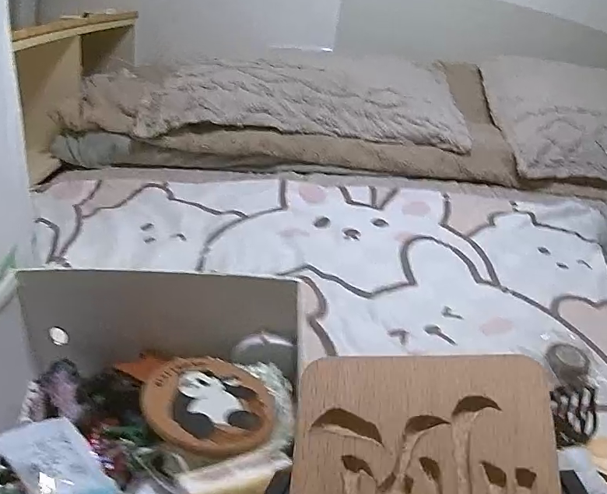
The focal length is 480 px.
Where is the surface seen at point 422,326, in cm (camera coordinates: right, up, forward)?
(12.8, -8.5, 50.0)

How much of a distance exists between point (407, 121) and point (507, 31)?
1.800 feet

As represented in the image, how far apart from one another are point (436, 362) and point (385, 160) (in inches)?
32.75

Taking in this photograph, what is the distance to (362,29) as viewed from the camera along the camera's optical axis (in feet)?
3.962

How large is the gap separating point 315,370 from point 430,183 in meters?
0.837

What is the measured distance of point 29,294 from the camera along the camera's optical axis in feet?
1.238

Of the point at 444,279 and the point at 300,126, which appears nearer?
the point at 444,279

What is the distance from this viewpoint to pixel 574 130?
2.997ft

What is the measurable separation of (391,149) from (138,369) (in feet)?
2.256

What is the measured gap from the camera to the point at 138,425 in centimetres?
34.1

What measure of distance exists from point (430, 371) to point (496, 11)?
1334mm

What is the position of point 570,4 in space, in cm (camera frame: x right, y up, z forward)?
(69.7, 76.0, 111.5)

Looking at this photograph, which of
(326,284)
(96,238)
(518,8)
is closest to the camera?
(326,284)

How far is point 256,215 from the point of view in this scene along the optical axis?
72.6 cm

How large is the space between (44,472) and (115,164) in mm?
754

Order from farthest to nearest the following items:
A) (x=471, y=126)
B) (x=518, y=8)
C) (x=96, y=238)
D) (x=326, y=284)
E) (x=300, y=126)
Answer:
(x=518, y=8) > (x=471, y=126) > (x=300, y=126) > (x=96, y=238) > (x=326, y=284)

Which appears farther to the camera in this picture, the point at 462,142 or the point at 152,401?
the point at 462,142

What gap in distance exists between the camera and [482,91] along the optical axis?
111.1 cm

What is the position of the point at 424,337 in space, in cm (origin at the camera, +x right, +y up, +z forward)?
(12.6, -9.4, 48.3)

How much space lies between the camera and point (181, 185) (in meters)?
0.806

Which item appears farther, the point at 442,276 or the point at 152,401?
the point at 442,276

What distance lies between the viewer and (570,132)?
0.914 metres

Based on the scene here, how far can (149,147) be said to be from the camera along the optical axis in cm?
89.1
